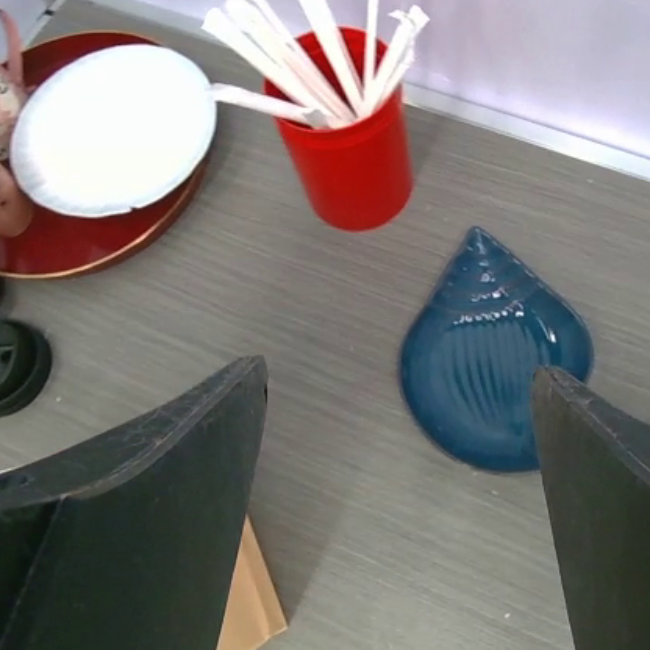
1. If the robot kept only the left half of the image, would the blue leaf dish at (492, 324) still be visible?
no
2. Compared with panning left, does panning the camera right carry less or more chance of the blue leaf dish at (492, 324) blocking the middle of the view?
more
